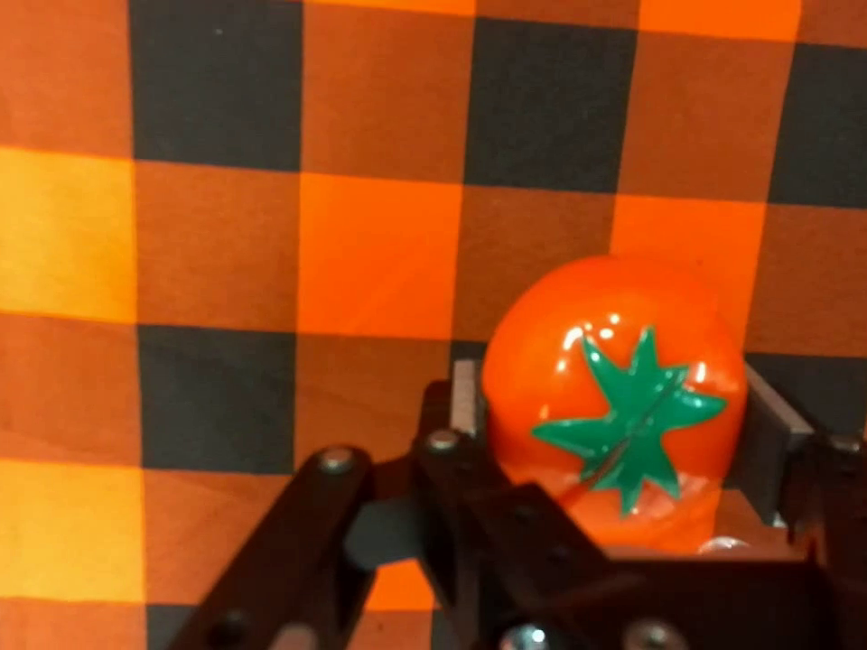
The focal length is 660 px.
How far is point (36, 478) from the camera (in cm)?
17.8
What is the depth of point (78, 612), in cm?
18.7
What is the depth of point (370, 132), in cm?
16.5
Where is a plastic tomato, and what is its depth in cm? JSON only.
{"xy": [614, 366], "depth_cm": 13.6}
